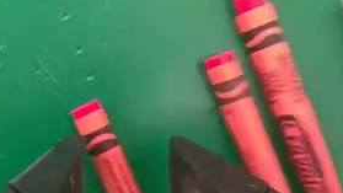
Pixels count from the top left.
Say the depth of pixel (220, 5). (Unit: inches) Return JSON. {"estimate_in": 4.8}
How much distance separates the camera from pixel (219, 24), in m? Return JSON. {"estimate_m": 0.123}
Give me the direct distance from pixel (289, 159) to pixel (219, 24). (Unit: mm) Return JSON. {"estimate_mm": 44}
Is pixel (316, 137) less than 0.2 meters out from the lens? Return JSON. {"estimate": true}
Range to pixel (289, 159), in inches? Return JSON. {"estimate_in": 4.9}
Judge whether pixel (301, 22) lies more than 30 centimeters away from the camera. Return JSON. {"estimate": false}
